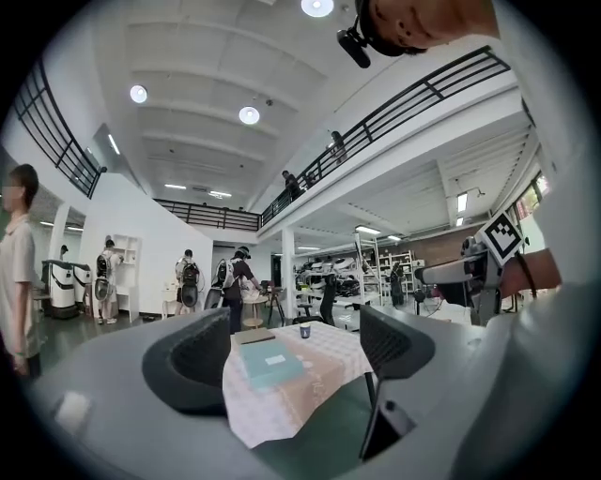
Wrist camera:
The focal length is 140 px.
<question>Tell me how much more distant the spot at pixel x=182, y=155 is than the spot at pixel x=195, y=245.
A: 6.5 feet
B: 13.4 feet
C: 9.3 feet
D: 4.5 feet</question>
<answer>D</answer>
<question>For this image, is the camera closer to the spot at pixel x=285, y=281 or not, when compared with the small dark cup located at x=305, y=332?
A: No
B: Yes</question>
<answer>A</answer>
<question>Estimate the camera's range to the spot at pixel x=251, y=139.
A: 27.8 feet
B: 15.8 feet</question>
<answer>B</answer>
